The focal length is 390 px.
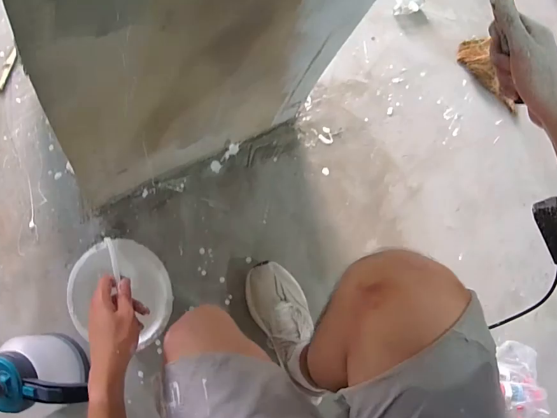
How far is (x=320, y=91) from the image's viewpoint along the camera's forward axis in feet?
3.186

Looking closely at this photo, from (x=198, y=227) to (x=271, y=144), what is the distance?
25.3cm

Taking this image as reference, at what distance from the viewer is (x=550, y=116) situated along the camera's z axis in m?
0.283

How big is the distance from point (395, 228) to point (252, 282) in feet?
1.256

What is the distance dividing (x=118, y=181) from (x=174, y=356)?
0.360 m

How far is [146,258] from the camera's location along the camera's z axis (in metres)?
0.640

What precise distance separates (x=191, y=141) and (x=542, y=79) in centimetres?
59.4

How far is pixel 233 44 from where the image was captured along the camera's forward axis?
1.616ft

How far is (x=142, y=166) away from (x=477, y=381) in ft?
2.069

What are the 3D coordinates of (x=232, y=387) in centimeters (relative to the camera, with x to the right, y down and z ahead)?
(-6.1, 20.4, 42.2)

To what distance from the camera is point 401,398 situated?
26.2cm

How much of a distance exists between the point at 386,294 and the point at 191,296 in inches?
21.35

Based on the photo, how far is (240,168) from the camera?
2.786 ft

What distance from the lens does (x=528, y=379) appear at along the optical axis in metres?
0.809

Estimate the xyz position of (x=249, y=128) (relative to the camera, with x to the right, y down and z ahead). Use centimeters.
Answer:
(-6.5, -17.1, 82.5)

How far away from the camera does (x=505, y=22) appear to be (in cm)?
28.8

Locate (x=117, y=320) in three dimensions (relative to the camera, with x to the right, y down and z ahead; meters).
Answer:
(-0.198, 0.126, 0.429)

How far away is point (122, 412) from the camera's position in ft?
1.243
